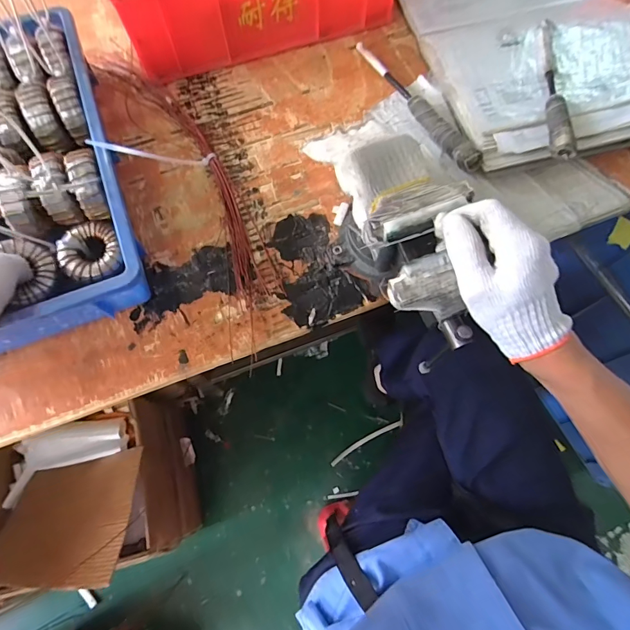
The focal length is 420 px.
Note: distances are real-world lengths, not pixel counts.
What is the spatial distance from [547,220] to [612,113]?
0.187m

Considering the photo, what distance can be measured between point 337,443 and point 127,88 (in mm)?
936

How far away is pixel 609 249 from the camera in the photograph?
29.27 inches

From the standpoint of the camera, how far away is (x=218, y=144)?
22.49 inches

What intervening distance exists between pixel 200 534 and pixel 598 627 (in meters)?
0.966

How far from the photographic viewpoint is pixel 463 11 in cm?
63.1

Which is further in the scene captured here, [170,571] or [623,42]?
[170,571]

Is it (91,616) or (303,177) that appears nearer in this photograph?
(303,177)

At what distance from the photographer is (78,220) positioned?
1.609ft

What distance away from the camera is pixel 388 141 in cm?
43.2

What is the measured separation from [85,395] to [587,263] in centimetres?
85.8

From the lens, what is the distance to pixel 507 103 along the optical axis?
552 mm

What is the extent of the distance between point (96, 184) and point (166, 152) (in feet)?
0.450

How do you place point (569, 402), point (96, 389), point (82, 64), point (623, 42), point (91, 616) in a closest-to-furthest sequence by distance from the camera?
point (569, 402) → point (96, 389) → point (82, 64) → point (623, 42) → point (91, 616)

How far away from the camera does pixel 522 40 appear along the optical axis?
1.920ft

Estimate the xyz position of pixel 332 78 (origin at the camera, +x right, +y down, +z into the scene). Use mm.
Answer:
(25, -346, 615)

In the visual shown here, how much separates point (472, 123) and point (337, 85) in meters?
0.201

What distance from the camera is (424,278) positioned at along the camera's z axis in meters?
0.366

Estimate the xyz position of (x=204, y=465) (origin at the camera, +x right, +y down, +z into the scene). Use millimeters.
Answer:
(-299, 407, 1144)

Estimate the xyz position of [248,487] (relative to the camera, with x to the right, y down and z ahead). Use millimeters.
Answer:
(-179, 465, 1134)

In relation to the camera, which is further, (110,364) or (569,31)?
(569,31)

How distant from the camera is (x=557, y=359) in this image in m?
0.343

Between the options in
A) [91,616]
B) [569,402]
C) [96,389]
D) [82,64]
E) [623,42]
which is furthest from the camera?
[91,616]
